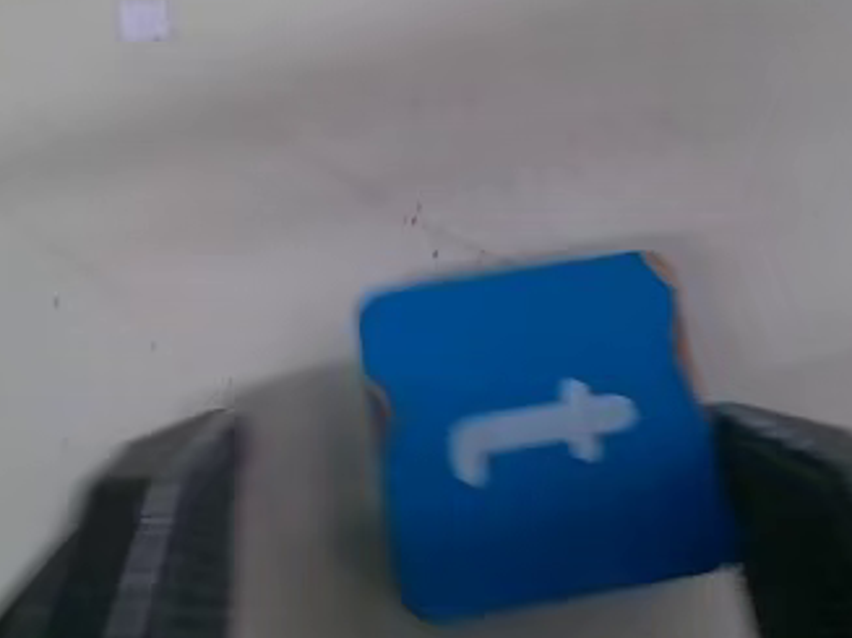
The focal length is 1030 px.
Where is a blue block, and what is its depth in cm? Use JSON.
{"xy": [543, 425], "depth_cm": 9.6}
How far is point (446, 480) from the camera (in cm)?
9.6
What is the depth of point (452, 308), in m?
0.10
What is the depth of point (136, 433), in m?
0.10
